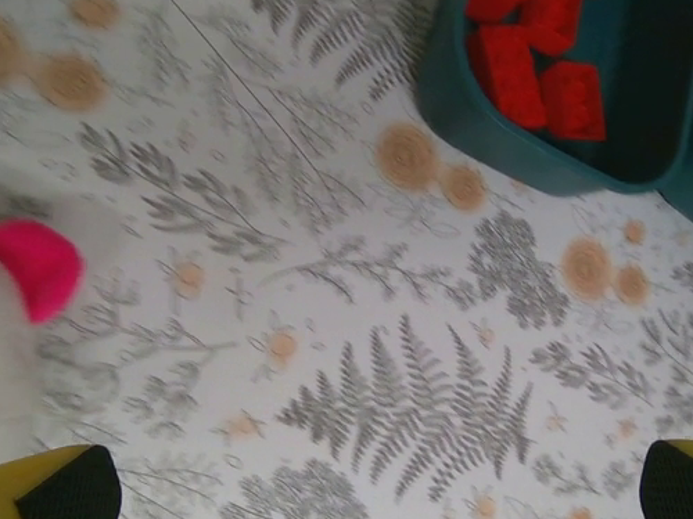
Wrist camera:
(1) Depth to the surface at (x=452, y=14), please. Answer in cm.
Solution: The surface at (x=452, y=14) sits about 26.1 cm away.
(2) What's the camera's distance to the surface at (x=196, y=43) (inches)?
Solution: It's 11.0 in away.
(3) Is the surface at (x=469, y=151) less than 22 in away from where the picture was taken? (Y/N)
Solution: Y
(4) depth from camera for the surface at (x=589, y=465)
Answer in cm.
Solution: Close to 33.8 cm.
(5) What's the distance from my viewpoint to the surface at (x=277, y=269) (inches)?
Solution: That's 11.1 in.
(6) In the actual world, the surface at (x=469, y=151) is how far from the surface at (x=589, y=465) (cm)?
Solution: 21.6 cm
